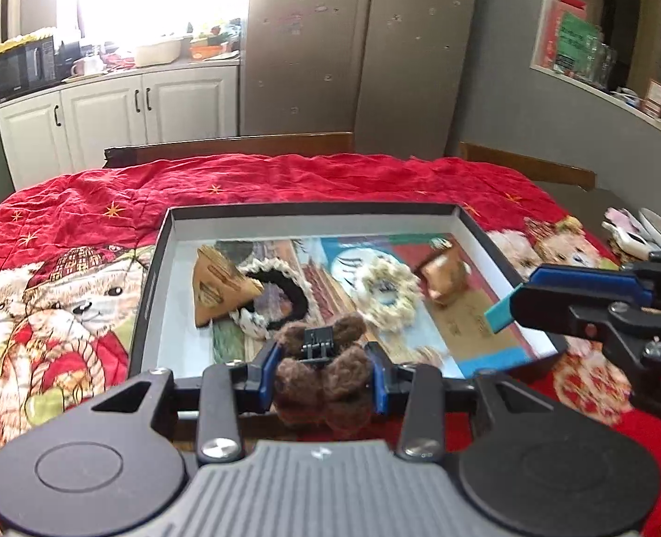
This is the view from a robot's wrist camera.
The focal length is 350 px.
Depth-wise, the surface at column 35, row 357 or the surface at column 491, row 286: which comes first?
The surface at column 35, row 357
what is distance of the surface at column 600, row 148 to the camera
Around 78.4 centimetres
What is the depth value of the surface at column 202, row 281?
Around 24.1 centimetres
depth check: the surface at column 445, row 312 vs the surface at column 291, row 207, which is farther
The surface at column 291, row 207
